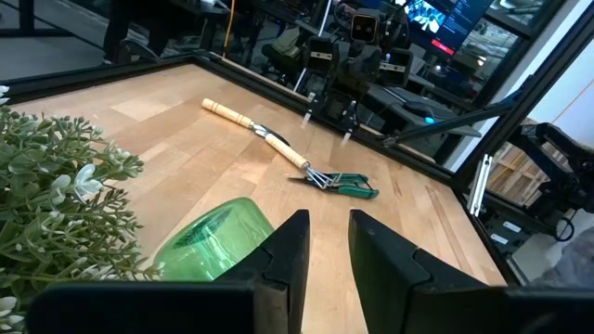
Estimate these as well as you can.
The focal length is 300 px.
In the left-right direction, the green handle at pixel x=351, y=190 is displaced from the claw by 7.4 centimeters right.
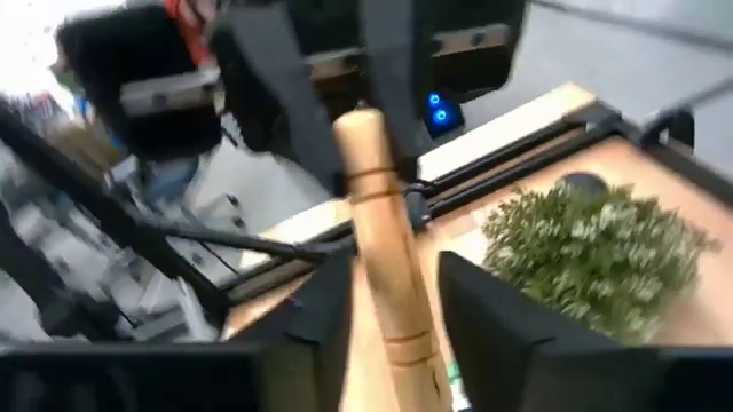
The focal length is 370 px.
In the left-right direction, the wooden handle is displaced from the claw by 0.5 centimeters left.
